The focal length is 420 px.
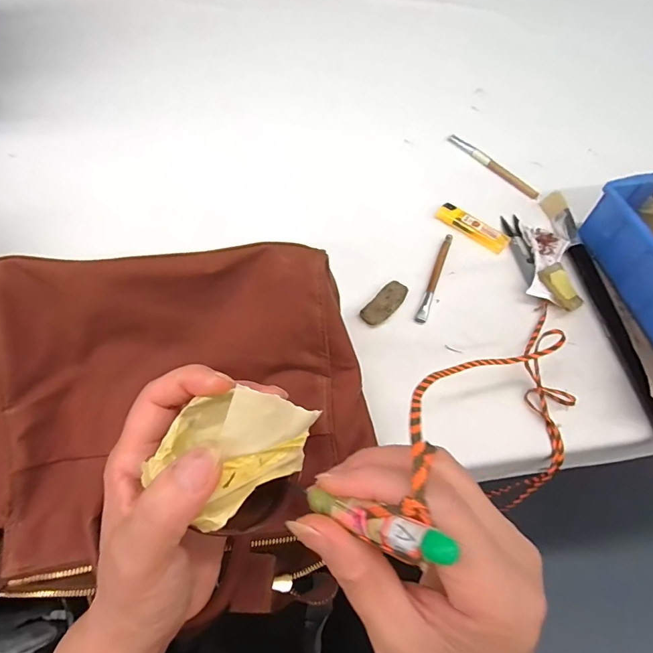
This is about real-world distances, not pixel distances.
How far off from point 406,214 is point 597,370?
240 mm

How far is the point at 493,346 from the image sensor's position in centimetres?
37.1

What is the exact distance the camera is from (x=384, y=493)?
146 millimetres

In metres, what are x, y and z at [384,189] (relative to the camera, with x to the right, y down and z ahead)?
(0.066, -0.157, 0.482)

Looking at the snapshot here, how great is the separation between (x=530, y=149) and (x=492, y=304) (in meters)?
0.252

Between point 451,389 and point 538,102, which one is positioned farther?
point 538,102

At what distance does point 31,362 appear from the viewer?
0.282 meters

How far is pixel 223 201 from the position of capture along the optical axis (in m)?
0.494

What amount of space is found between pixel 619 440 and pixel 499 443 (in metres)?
0.095

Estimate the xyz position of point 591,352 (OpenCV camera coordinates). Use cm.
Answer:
(23.7, 2.4, 37.5)

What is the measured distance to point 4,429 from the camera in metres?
0.275

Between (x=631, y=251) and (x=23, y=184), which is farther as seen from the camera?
(x=23, y=184)

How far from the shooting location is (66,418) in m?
0.291

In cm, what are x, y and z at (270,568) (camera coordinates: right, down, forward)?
(-3.8, 16.3, 27.6)

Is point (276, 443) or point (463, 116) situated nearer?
point (276, 443)

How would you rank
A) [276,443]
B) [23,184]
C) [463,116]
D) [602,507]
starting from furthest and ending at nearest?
[602,507] > [463,116] > [23,184] > [276,443]

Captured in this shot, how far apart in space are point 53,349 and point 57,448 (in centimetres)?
7.0

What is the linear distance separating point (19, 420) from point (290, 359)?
0.187m

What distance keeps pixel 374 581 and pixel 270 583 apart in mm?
157

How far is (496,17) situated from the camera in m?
0.649

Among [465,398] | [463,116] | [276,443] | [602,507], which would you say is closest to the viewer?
[276,443]

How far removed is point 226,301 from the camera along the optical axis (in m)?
0.286

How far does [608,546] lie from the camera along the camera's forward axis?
1.348 metres
